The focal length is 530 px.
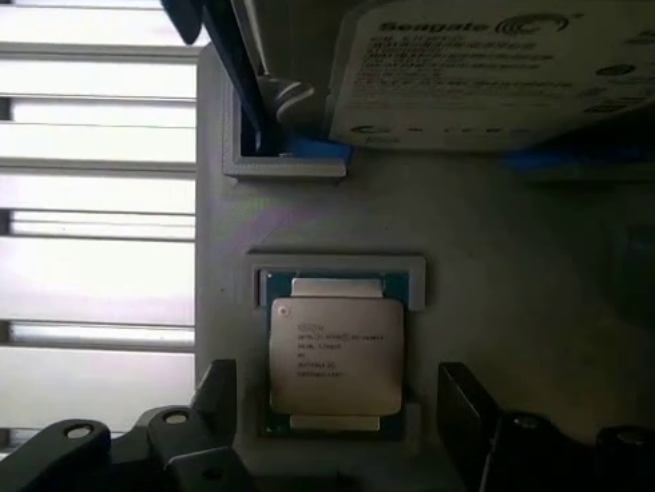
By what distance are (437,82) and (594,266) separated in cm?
12.2

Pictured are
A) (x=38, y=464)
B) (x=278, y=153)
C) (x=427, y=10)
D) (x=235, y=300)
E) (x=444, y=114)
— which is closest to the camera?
(x=427, y=10)

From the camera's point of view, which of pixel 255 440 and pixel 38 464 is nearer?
pixel 38 464

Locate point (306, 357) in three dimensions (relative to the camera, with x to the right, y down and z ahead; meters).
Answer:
(-0.007, 0.035, 0.168)

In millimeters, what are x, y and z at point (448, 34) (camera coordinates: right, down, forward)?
(15, -26, 66)

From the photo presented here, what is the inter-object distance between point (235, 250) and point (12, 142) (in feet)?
0.29

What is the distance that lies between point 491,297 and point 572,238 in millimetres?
33

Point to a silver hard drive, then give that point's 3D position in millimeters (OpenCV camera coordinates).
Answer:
[521,59], at (28, -27, 76)

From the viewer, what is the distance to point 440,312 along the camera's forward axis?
0.18m

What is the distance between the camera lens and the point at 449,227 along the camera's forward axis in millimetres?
178

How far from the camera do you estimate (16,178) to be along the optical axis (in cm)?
17.8

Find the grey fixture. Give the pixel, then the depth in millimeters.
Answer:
(508, 286), 181 millimeters

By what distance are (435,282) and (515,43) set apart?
118 millimetres

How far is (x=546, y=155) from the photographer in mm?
167

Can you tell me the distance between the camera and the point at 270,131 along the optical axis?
0.14 m

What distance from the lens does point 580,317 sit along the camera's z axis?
0.18 m

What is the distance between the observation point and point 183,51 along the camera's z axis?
17.6 centimetres

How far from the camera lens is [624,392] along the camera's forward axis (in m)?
0.19

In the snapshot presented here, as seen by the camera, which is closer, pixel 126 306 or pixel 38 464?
pixel 38 464

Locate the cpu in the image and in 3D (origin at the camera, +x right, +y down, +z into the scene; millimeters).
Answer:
[334, 357], at (2, 35, 168)
